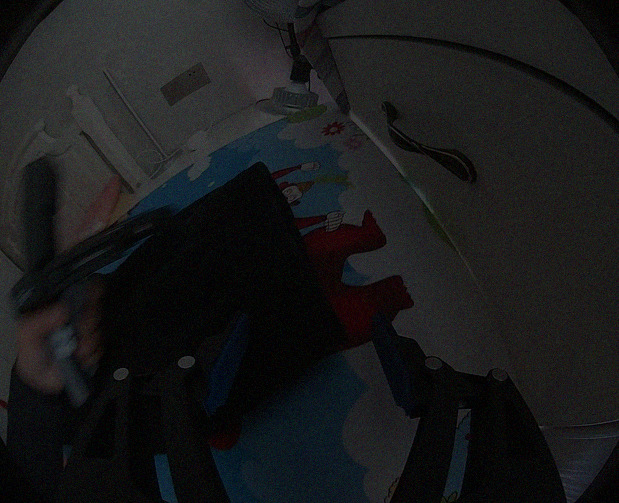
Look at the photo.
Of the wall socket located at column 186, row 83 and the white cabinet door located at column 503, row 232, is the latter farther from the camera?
no

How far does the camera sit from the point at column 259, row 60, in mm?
567 millimeters

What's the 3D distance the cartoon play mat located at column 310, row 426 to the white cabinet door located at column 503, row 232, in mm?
157 millimeters

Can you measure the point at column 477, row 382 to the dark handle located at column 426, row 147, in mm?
131 millimeters

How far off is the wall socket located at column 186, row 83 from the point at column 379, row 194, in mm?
801 millimeters

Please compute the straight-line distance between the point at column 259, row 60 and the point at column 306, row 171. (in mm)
640 millimeters

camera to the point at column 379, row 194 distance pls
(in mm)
208 millimeters

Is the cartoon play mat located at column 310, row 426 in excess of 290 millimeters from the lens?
no

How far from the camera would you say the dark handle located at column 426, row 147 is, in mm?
126 millimeters

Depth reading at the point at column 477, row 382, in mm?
65 millimeters

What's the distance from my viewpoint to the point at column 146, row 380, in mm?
64 millimeters

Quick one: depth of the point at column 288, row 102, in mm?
448 millimeters

